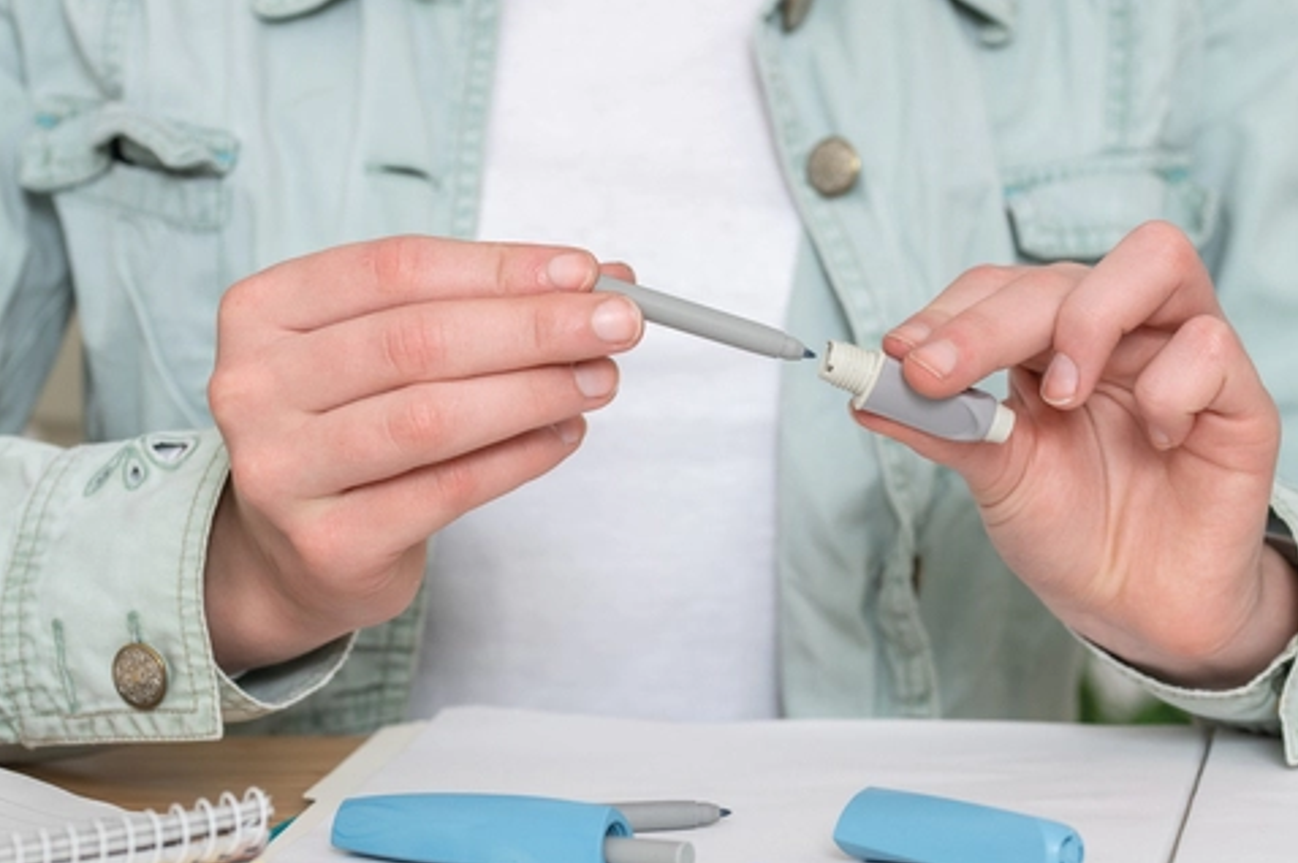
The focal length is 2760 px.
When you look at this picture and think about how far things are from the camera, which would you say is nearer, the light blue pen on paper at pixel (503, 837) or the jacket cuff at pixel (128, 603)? the light blue pen on paper
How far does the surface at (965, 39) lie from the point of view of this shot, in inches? 40.2 in
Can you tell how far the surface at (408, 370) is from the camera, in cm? 70.6 cm
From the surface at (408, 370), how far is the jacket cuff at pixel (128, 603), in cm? 13.6 cm
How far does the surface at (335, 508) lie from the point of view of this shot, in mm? 734 mm
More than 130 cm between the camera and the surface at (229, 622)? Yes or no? no
